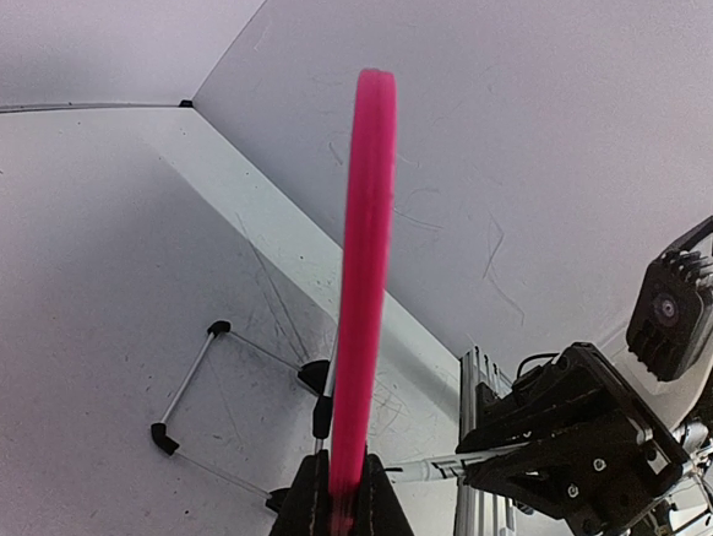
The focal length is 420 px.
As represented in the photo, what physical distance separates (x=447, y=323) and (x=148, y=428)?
23.33 inches

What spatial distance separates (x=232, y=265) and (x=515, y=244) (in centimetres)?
47.5

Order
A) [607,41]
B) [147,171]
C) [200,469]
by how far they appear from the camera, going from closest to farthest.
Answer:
[200,469], [147,171], [607,41]

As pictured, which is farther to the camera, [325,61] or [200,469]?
[325,61]

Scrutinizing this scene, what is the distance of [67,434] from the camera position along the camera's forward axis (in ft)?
0.69

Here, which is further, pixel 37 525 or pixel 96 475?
pixel 96 475

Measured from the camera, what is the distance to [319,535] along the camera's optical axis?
6.6cm

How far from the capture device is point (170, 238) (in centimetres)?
42.9

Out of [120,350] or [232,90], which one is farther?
[232,90]

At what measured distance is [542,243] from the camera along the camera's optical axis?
0.68 metres

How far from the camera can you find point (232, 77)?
0.74 metres

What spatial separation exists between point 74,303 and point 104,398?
0.279ft

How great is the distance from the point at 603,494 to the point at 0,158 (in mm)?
550

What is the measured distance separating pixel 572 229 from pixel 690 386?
0.55 m

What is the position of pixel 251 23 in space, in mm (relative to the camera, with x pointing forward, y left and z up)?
(696, 201, 472)

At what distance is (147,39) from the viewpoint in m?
0.52

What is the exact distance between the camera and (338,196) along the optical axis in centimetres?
75.0

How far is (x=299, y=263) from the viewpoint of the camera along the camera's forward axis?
59.7 cm

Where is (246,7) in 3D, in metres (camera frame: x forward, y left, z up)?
(0.655, 0.202, 0.482)

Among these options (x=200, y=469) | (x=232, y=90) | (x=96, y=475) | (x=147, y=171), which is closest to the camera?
(x=96, y=475)

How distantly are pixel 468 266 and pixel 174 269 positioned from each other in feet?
1.65

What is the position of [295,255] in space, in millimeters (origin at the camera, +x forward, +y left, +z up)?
(605, 88, 18)

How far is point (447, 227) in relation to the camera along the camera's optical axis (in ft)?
2.34
